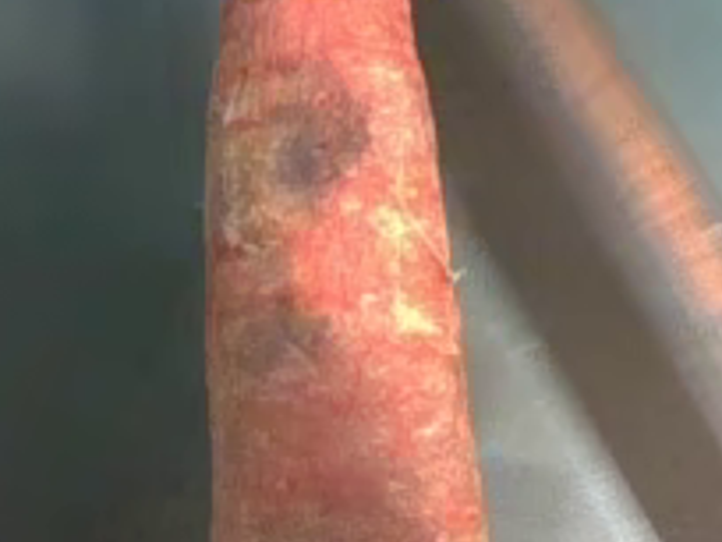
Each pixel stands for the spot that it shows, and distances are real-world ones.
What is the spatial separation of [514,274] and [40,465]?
5.8cm

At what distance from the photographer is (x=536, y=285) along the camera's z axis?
135mm

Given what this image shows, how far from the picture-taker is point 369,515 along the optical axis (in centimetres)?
8.0

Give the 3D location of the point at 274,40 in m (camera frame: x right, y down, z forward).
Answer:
(-0.007, -0.018, 0.093)

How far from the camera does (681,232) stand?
145mm

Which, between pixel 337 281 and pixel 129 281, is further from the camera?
pixel 129 281

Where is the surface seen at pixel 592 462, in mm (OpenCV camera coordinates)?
(27, 23, 136)

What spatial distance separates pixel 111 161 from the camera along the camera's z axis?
0.13 m

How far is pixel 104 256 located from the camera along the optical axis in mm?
127

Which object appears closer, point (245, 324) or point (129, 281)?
point (245, 324)

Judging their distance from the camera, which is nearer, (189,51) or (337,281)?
(337,281)

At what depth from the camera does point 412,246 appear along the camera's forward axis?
0.294 ft

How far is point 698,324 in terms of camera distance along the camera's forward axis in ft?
0.43

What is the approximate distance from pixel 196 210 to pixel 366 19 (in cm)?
4.2

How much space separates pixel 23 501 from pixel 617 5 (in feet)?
0.29

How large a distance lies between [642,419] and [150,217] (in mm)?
61

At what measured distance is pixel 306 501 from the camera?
80 millimetres

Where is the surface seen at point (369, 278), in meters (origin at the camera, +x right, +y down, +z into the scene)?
(0.001, 0.001, 0.086)

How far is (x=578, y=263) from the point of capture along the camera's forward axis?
13.2cm

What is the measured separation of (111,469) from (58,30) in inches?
1.93

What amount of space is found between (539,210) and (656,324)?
1.8 cm
